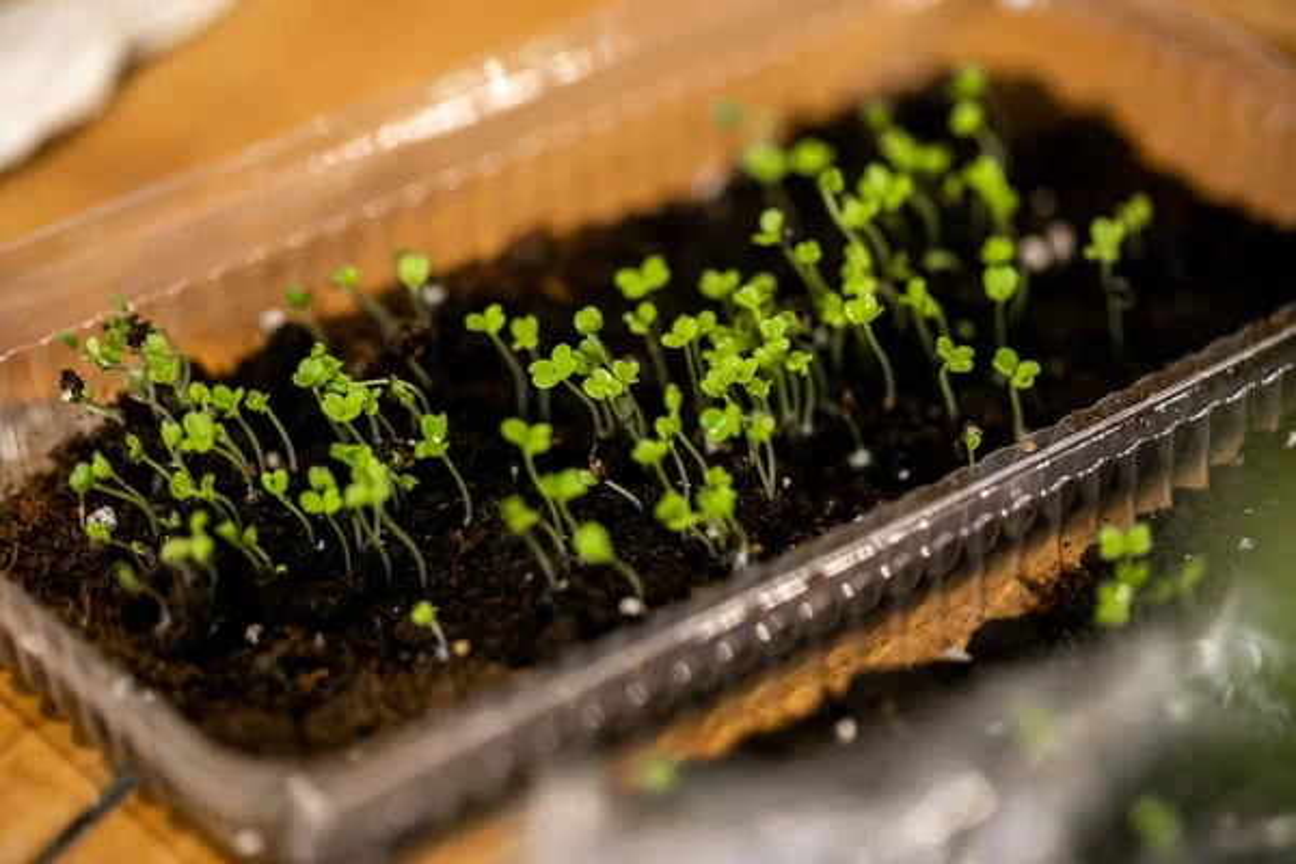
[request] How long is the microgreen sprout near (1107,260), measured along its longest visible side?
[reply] 2.5 cm.
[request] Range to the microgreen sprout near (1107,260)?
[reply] 39.7 cm.
